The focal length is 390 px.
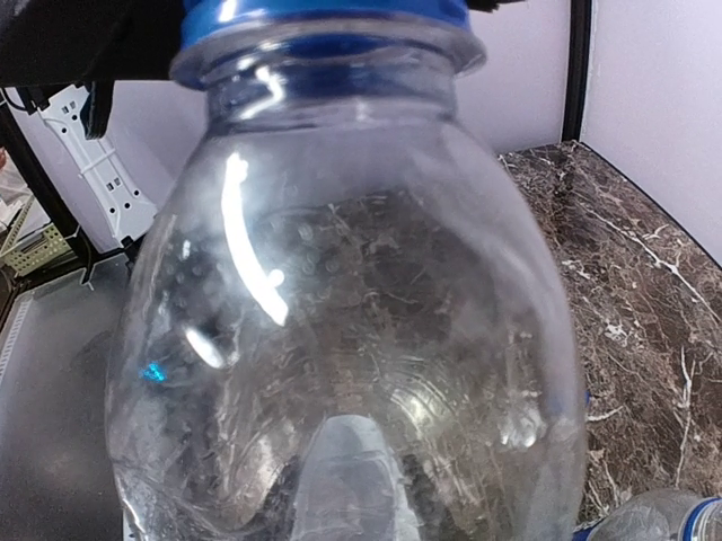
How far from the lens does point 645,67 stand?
44.0 centimetres

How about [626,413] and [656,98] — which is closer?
[626,413]

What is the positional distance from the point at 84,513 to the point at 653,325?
707 millimetres

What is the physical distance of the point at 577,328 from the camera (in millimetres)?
388

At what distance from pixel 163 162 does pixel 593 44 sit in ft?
2.631

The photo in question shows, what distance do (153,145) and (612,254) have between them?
709mm

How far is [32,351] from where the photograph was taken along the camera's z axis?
0.512m

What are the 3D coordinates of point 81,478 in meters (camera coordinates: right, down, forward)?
(-0.327, 0.252, 0.345)

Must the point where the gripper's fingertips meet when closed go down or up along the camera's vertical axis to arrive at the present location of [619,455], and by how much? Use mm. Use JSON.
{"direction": "down", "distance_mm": 124}

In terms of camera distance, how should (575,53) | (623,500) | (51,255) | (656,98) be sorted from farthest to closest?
(51,255), (575,53), (656,98), (623,500)

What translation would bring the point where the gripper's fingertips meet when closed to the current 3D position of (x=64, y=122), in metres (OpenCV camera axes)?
(-0.306, -0.211, 0.221)

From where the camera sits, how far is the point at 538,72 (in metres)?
0.595

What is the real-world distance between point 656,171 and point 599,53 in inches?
9.47

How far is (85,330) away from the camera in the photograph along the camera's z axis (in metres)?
0.520

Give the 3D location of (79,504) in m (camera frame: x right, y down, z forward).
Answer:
(-0.320, 0.275, 0.321)

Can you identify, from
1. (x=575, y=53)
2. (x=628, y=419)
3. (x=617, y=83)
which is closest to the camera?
(x=628, y=419)

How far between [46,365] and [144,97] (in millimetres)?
457

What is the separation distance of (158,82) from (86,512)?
1.934 feet

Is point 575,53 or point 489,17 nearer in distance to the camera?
point 489,17

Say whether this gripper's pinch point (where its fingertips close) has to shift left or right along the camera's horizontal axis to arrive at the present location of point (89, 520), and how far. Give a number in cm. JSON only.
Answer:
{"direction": "left", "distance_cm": 29.8}

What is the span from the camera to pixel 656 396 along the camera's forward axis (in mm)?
306

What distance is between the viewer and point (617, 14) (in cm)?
44.3

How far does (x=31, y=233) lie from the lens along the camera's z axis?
64.5 cm

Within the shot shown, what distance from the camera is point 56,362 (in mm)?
484

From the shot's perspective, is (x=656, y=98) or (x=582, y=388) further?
(x=656, y=98)

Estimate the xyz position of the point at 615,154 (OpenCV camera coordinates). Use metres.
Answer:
(0.506, -0.223, 0.598)

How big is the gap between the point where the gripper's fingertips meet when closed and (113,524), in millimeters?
402
